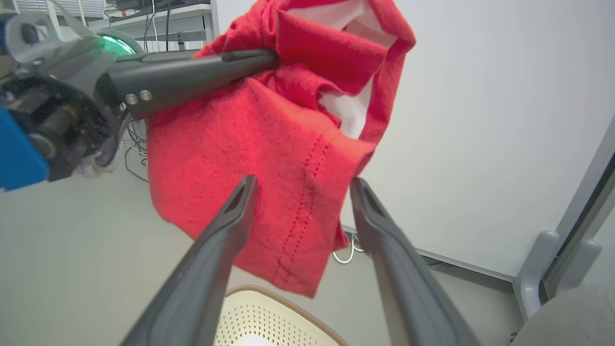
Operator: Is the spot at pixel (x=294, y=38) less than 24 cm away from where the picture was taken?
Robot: yes
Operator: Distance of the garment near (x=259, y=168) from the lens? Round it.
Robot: 10 cm
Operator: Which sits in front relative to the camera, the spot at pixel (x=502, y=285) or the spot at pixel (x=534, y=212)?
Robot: the spot at pixel (x=534, y=212)
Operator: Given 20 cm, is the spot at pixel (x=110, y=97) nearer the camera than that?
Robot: yes
